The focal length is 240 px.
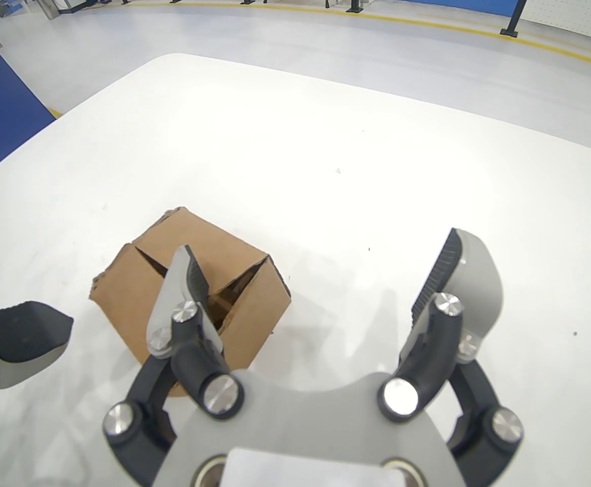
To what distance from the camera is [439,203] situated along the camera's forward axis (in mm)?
240

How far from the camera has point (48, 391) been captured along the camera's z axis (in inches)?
7.32

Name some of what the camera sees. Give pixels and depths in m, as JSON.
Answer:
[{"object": "white rounded table", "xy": [331, 128], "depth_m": 0.318}, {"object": "small brown cardboard carton", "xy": [215, 244], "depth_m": 0.142}]

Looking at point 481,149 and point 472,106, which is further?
point 472,106

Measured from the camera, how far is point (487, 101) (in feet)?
4.299

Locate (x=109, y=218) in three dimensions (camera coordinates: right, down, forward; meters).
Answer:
(-0.211, -0.029, 0.275)

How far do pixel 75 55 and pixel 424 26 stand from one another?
11.979 feet

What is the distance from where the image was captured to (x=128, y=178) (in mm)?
307

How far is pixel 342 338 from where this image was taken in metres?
0.185

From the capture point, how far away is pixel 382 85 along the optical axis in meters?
1.507

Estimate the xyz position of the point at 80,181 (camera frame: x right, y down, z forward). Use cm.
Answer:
(-28.7, -8.2, 31.7)

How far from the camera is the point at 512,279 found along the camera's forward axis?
19.2 centimetres

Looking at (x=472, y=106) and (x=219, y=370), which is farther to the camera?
(x=472, y=106)

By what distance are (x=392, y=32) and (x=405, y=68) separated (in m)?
0.644

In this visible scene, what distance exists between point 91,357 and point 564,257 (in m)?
0.412

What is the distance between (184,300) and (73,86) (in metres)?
3.075

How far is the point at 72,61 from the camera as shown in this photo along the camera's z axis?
2.387 metres

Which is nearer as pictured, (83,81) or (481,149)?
(481,149)
